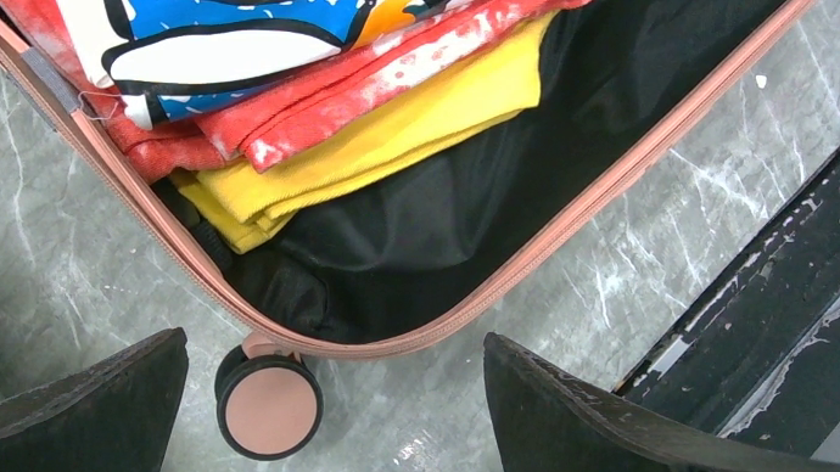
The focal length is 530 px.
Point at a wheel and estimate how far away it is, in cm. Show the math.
Position in the image: (267, 387)
Edges: (215, 396), (320, 418)
Size in pixels = √((320 - 215)² + (418 - 396)²) = 107 px
Real size ≈ 5.5 cm
Distance = focal length · real size / size in pixels = 530 · 5.5 / 107 = 27.2 cm
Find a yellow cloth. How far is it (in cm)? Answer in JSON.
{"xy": [486, 86], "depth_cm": 28.7}
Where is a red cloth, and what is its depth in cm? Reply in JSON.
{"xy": [285, 119], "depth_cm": 23.4}
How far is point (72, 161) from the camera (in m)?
0.322
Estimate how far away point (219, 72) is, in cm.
21.3
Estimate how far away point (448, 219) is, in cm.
30.1
